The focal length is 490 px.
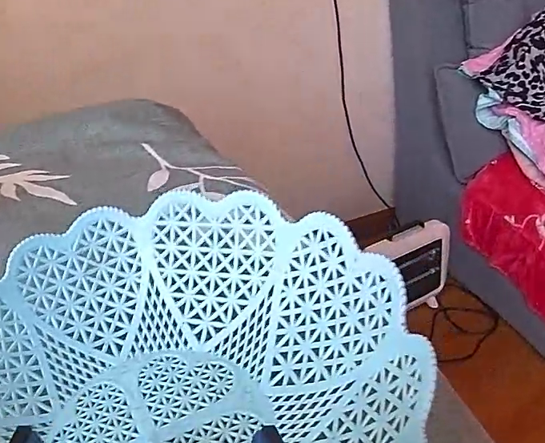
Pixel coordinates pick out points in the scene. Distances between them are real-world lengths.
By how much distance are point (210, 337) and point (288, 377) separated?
1.94 inches

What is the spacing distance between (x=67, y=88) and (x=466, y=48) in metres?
1.12

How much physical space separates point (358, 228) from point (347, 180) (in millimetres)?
180

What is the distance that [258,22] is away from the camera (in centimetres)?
120.8

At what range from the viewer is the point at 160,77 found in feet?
3.77

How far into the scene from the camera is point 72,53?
1.02m

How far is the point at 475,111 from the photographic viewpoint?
1.26 metres

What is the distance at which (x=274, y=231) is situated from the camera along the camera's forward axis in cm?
23.0

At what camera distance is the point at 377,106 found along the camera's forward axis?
4.879 ft

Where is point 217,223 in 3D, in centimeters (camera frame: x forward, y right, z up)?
(24.3, -2.7, -0.1)

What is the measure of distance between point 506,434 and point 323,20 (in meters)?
1.13

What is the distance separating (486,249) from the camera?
1.27 m

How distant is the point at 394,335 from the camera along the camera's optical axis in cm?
16.8

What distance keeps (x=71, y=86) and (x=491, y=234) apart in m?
1.11

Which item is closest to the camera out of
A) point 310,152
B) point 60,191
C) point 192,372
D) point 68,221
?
point 192,372

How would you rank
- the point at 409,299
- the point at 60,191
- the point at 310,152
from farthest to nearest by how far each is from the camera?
the point at 310,152, the point at 409,299, the point at 60,191

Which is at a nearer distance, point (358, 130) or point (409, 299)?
point (409, 299)

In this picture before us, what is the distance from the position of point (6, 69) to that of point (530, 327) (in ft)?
4.72

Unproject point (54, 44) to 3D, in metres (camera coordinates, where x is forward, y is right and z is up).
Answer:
(0.996, -0.461, 0.422)

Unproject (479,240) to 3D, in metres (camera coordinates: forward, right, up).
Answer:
(1.295, 0.584, -0.029)

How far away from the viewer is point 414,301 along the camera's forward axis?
133.1cm

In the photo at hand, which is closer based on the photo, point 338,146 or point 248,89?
point 248,89

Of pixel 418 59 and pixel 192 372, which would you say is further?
pixel 418 59
